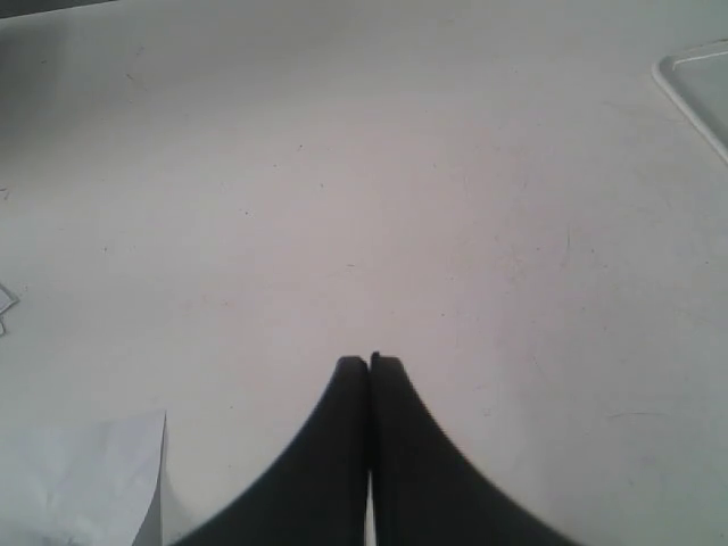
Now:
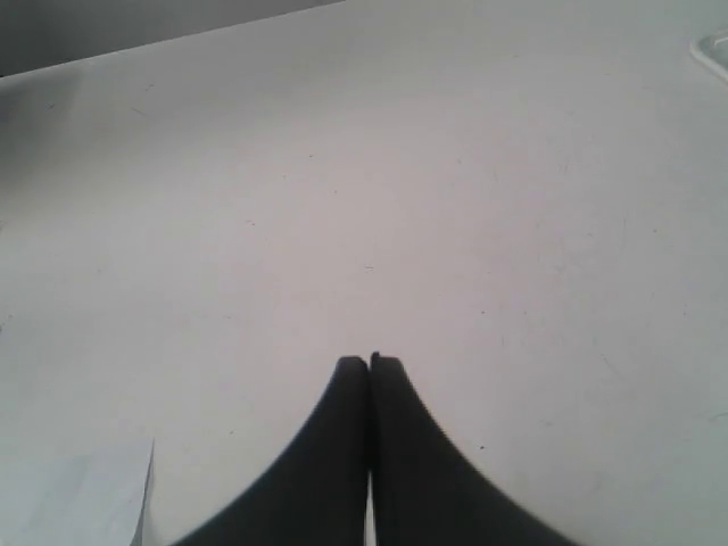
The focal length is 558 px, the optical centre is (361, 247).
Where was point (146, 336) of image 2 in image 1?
[153, 316]
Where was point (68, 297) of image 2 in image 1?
[79, 273]
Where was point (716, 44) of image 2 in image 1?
[674, 66]
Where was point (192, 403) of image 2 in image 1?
[197, 380]
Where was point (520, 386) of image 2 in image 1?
[468, 382]
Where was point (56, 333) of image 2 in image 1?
[71, 308]
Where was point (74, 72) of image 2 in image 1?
[62, 22]
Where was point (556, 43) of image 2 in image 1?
[534, 45]
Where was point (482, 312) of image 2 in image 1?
[443, 315]
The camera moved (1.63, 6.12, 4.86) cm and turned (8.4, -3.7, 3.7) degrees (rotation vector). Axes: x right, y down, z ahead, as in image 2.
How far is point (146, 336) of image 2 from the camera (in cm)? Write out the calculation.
Match in image 1: (153, 316)
Lens distortion: small
Without the rotation = (153, 316) rotated by (-8.4, 3.7, -3.7) degrees = (195, 411)
Shift in y = 411 - 336 = 75 px
Pixels from centre = 411 - 247 = 164 px
Depth = (focal length · move down - pixels from centre · move ahead) / shift = (558 · 6.12 - 164 · 4.86) / 75 = (3414.96 - 797.04) / 75 = 2617.92 / 75 = 34.9 cm
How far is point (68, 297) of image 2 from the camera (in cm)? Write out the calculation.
Match in image 1: (79, 273)
Lens distortion: small
Without the rotation = (79, 273) rotated by (-8.4, 3.7, -3.7) degrees = (123, 371)
Shift in y = 371 - 297 = 74 px
Pixels from centre = 371 - 247 = 124 px
Depth = (focal length · move down - pixels from centre · move ahead) / shift = (558 · 6.12 - 124 · 4.86) / 74 = (3414.96 - 602.64) / 74 = 2812.32 / 74 = 38.0 cm
